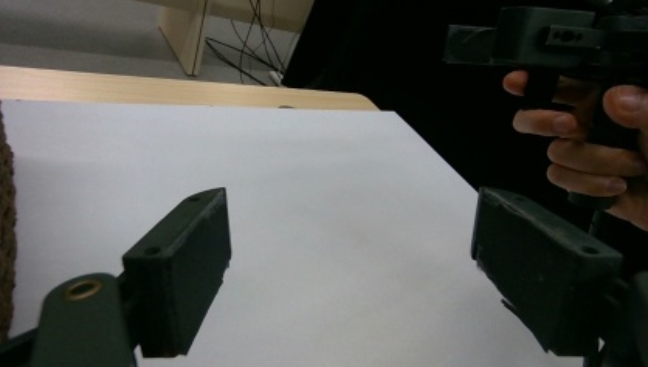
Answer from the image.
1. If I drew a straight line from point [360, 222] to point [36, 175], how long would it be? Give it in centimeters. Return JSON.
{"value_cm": 32.5}
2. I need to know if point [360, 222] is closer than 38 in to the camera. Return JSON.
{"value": true}
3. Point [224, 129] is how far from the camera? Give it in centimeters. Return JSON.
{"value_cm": 44.1}
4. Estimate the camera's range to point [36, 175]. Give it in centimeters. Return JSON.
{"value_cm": 28.9}
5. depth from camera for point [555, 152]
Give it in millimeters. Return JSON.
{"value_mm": 222}
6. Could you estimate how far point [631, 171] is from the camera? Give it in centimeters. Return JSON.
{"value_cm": 20.4}
